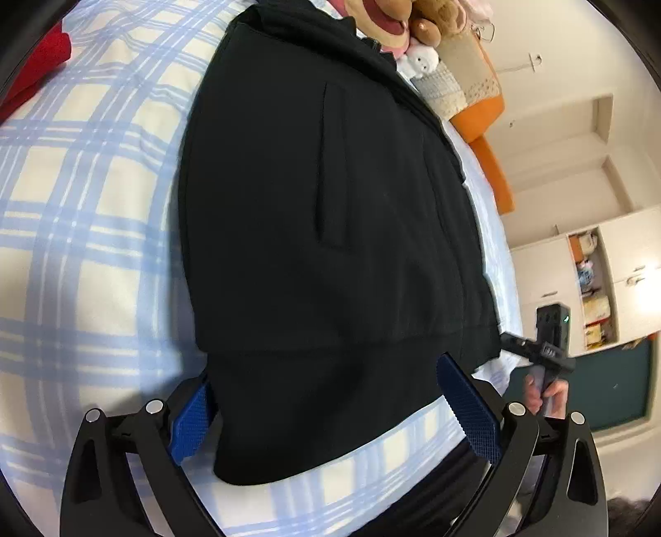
Q: The orange cushion located at x=479, y=111 and the surface at x=272, y=490: which of them is farther from the lens?
A: The orange cushion located at x=479, y=111, I'd say.
Q: The surface at x=415, y=354 vs the black fabric jacket located at x=322, y=215: how much deeper into the scene is the first?
A: About 1.3 inches further away.
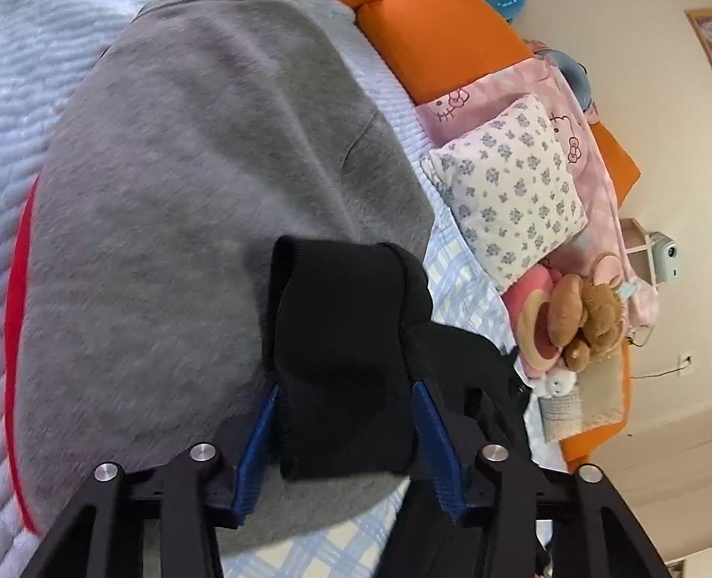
Q: The surface at x=592, y=424 and the grey garment located at x=188, y=202: which of them is farther from the lens?
A: The surface at x=592, y=424, I'd say.
Q: The surface at x=349, y=343 vs the surface at x=134, y=165: how much deeper into the scene is the first?
A: About 1.2 inches further away.
